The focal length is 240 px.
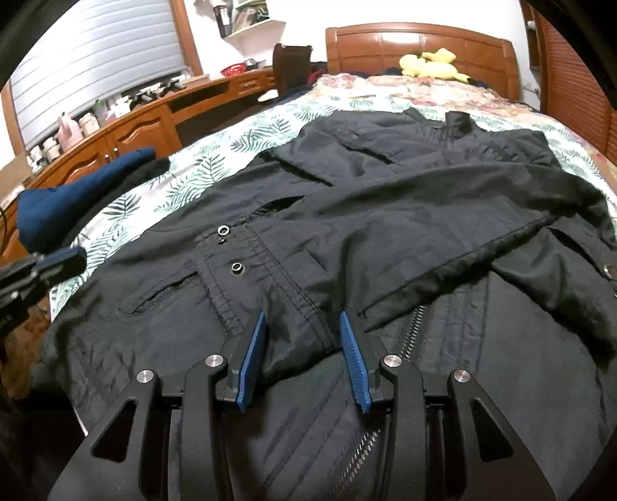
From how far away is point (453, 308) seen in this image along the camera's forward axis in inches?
4.27

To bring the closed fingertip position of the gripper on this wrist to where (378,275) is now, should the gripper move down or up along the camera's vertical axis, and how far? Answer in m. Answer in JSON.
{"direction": "up", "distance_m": 0.026}

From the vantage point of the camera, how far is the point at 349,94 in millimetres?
913

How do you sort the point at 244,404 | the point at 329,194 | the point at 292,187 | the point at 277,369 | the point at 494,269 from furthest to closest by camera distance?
1. the point at 292,187
2. the point at 329,194
3. the point at 494,269
4. the point at 277,369
5. the point at 244,404

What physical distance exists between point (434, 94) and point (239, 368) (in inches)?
53.80

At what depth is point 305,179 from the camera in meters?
0.263

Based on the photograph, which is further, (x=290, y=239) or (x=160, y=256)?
(x=160, y=256)

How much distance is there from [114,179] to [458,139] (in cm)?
62.5

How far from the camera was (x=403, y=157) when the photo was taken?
0.771 ft

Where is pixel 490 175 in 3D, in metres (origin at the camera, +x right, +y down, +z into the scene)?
(0.154, -0.066, 0.139)

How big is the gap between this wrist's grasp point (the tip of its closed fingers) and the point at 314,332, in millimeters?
25

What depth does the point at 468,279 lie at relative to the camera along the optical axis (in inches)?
4.67

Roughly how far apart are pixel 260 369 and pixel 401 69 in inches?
67.45

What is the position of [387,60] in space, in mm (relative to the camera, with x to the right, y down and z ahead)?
(597, -1356, 1144)

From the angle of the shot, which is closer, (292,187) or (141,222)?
(292,187)

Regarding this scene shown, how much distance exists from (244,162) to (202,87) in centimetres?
117.7

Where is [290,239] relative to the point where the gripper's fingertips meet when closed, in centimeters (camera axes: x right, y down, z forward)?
(-0.8, -4.7, 2.3)

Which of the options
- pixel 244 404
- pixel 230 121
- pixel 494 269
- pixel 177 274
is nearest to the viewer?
pixel 244 404

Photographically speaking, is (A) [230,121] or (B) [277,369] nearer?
(B) [277,369]

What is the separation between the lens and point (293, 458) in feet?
0.220

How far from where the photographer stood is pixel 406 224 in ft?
0.448

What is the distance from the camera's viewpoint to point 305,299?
0.115 m

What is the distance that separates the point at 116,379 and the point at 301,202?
0.180 meters

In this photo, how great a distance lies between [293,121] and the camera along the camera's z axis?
500 mm

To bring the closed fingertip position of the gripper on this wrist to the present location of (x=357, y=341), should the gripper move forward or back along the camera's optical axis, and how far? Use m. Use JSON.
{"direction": "back", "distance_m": 0.040}

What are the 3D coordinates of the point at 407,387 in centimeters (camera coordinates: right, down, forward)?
(3.4, 4.2, 6.1)

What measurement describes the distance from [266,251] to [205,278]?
44mm
